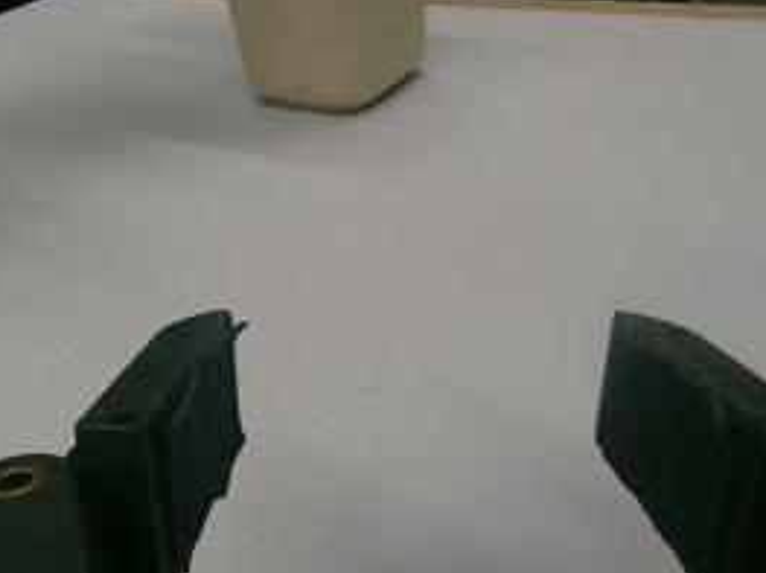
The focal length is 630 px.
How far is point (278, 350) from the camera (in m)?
0.194
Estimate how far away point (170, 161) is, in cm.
30.4
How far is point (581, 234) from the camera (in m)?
0.219
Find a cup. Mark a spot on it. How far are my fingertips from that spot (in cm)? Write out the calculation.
Where the fingertips would meet: pixel (418, 388), depth: about 11.2 cm
Cup: pixel (333, 45), depth: about 29.2 cm
Ahead = object depth - fingertip depth = 29.2 - 11.2 = 18.0 cm
Right of the fingertips: about -2.5 cm
Down from the fingertips: about -14.6 cm
Distance = sqrt(ahead^2 + right^2 + down^2) = sqrt(18.0^2 + (-2.5)^2 + (-14.6)^2) = 23.3 cm
